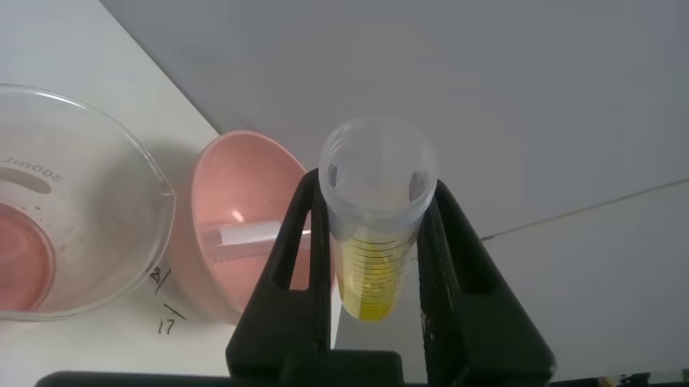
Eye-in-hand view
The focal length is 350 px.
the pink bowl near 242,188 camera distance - 296 mm
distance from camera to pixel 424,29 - 259 mm
